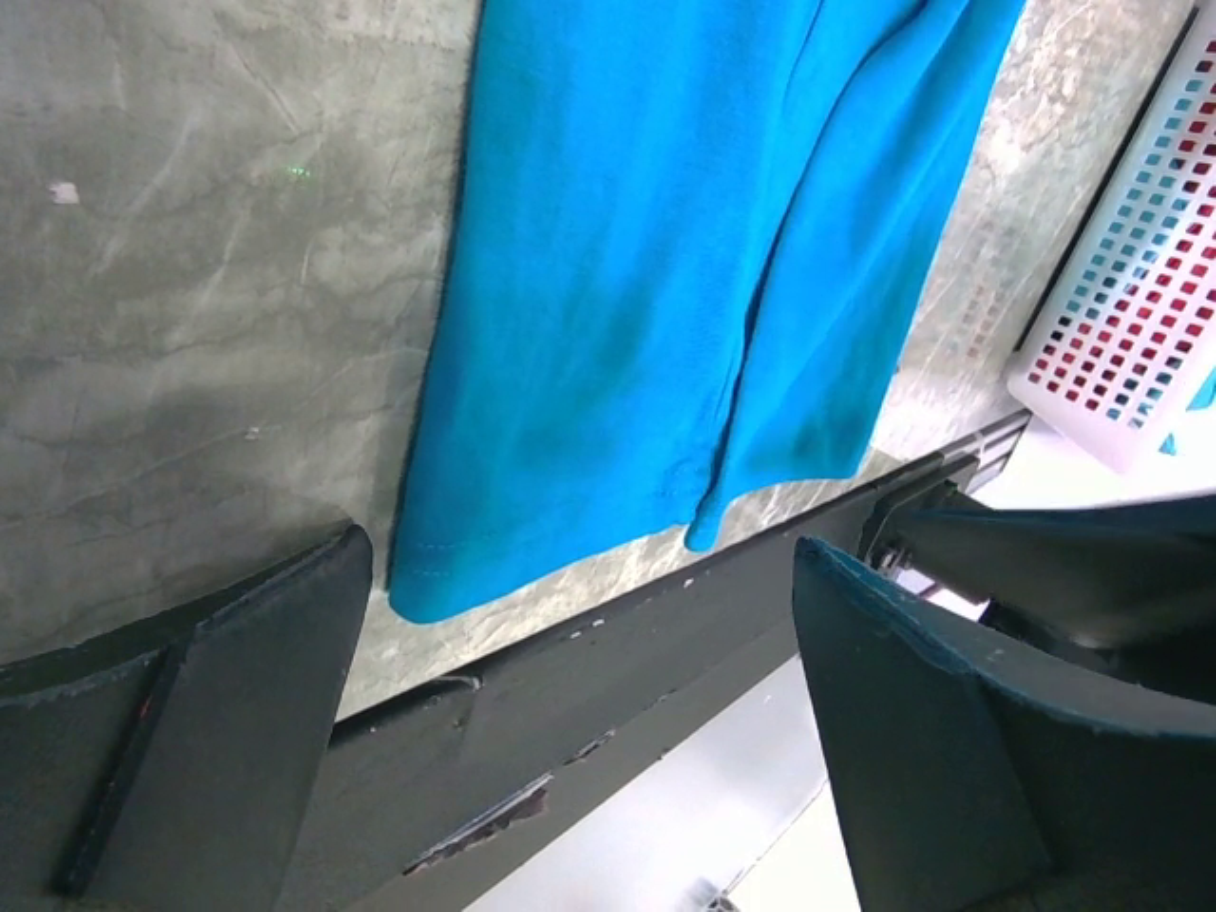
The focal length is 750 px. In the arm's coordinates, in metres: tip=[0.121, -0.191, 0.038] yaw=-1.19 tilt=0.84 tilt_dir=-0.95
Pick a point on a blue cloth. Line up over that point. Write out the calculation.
Blue cloth: at (711, 189)
Going straight down, the gripper lands at: (492, 489)
Error right in the image ≈ 0.071 m
Error up in the image ≈ 0.048 m
Image right, in the arm's axes = (cos(yaw), sin(yaw)) = (cos(-1.19), sin(-1.19)) = (0.372, -0.928)
Image up, in the arm's axes = (-sin(yaw), cos(yaw)) = (0.928, 0.372)
Move = error right × image right + error up × image up = 0.071 × (0.372, -0.928) + 0.048 × (0.928, 0.372) = (0.071, -0.048) m
Target = tip + move = (0.121, -0.191) + (0.071, -0.048) = (0.192, -0.239) m
Distance to move = √(0.071² + (-0.048)²) = 0.086 m
Lined up to begin with (within 0.02 m)? 0.086 ≥ 0.02, so no
